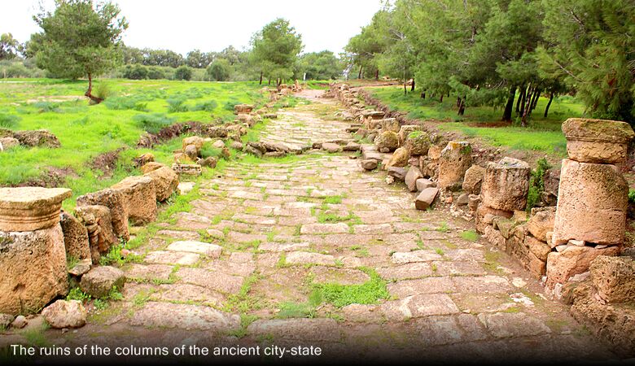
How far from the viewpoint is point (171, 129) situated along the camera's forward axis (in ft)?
45.3

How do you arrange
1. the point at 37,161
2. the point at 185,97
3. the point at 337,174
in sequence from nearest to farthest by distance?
the point at 37,161, the point at 337,174, the point at 185,97

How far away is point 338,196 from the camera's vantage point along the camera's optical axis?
9156 mm

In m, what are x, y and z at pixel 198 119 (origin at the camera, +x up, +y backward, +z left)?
(2.17, -15.59, 4.10)

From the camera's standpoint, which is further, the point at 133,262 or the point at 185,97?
the point at 185,97

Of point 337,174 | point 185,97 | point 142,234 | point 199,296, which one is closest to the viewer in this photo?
point 199,296

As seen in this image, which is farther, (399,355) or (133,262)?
(133,262)

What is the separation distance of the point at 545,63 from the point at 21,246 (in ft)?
29.0

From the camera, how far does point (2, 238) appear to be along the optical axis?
3.99 meters

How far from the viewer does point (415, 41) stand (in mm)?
17812

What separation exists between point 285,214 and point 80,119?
7907mm

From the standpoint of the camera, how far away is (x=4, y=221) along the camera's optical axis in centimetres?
407

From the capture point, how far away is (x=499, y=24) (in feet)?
36.8

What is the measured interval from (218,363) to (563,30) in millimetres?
8206

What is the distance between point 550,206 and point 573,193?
1235 millimetres

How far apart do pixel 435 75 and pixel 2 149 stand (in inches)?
459

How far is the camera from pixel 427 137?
1084 cm

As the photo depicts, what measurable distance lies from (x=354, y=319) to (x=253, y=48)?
1484 inches

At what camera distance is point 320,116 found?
23594mm

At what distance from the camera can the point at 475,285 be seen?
508cm

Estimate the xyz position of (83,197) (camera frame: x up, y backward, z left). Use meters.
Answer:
(-0.18, -5.77, 2.98)

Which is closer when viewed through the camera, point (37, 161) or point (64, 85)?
point (37, 161)

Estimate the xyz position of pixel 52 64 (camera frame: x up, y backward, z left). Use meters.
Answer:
(7.15, -27.38, 16.00)
